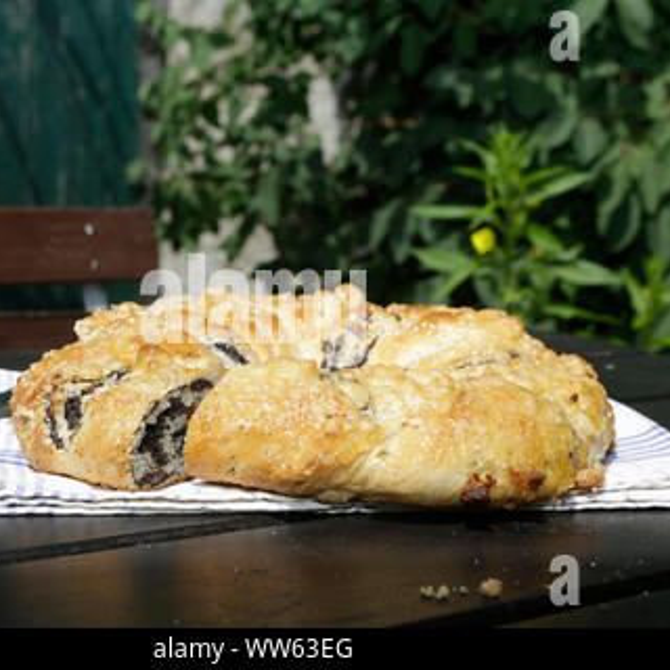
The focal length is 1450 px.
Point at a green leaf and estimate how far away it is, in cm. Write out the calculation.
Location: (578, 315)
Edges: (543, 308), (620, 321)
Span in the image = sqrt((620 - 543)**2 + (321 - 308)**2) = 78 px
True span ~ 7.1 cm
Depth = focal length * true span / span in the image = 1450 * 7.1 / 78 = 132.0 cm
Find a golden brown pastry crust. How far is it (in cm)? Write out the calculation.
Location: (331, 398)
Edges: (21, 382), (612, 419)
Span in the image = sqrt((612 - 21)**2 + (419 - 382)**2) = 592 px
True span ~ 26.8 cm
Depth = focal length * true span / span in the image = 1450 * 26.8 / 592 = 65.6 cm
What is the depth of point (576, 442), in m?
0.661
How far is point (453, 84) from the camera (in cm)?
145.1
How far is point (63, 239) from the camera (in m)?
1.325
